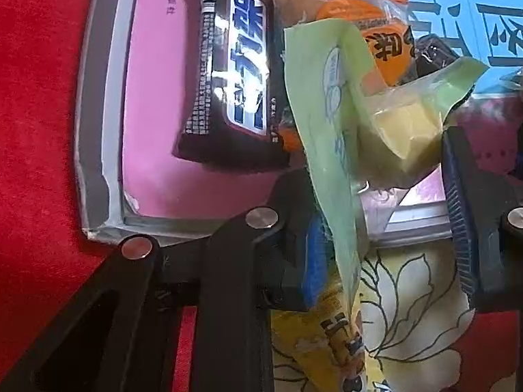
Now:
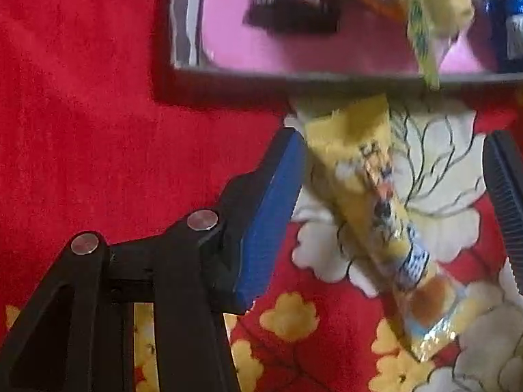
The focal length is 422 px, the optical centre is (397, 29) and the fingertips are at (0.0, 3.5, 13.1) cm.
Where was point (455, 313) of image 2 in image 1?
out of view
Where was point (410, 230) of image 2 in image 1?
out of view
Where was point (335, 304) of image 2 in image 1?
out of view
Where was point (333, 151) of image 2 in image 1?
[292, 328]
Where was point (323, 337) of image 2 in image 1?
out of view
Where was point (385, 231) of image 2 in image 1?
out of view
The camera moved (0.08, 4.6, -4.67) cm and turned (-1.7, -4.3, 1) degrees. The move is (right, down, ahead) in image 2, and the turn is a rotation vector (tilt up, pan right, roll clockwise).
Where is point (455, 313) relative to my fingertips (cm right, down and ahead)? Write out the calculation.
Match in image 1: out of view, so can't triangulate
Estimated depth ~ 15.8 cm
Right of the camera ~ 2.6 cm
Down from the camera ~ 12.8 cm
Offset = (right, down, depth) - fingertips = (2.6, 12.8, 15.8) - (0.0, 3.5, 13.1) = (2.6, 9.3, 2.7) cm
Is that point where the fingertips would close? no
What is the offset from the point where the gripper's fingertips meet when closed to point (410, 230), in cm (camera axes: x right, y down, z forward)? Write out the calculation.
Match in image 1: out of view, so can't triangulate
Estimated depth ~ 16.0 cm
Right of the camera ~ 0.5 cm
Down from the camera ~ 8.3 cm
Offset = (right, down, depth) - fingertips = (0.5, 8.3, 16.0) - (0.0, 3.5, 13.1) = (0.5, 4.8, 2.9) cm
Is that point where the fingertips would close? no
